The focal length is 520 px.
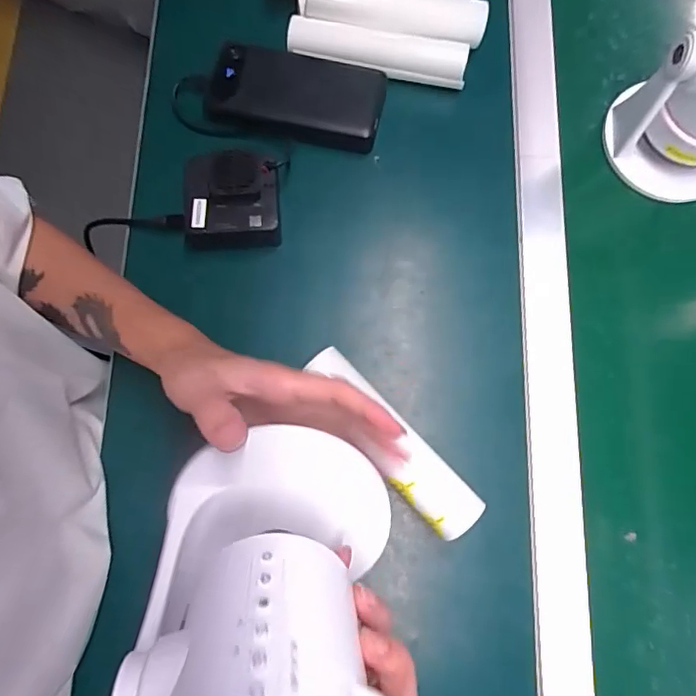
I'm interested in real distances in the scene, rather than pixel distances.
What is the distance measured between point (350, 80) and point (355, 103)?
0.019 m

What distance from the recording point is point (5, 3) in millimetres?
1254

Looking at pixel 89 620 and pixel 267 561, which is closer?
pixel 267 561

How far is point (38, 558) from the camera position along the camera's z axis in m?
0.322

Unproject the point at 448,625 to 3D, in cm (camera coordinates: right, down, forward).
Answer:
(7.7, 21.4, 40.2)

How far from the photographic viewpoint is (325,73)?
48.1cm

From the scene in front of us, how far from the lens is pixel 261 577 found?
0.214 metres

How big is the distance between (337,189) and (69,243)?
22.4 cm

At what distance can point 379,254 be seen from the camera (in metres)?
0.461

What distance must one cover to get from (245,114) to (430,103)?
0.172 m

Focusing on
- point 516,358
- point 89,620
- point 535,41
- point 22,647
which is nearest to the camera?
point 22,647

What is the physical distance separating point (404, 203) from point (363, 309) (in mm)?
107

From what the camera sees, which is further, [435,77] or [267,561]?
[435,77]

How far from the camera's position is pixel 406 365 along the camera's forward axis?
0.443 metres

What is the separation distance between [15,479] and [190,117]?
333mm

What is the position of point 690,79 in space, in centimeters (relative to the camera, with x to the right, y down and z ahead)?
(25.0, -19.6, 38.1)

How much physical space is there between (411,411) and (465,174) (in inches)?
8.71

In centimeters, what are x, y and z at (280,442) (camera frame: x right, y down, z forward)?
(-3.6, 5.1, 28.2)

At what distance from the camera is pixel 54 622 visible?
1.065 feet

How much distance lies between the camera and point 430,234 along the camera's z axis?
46.7 centimetres

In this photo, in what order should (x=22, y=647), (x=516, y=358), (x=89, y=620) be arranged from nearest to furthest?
(x=22, y=647) → (x=89, y=620) → (x=516, y=358)

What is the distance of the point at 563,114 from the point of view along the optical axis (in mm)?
504
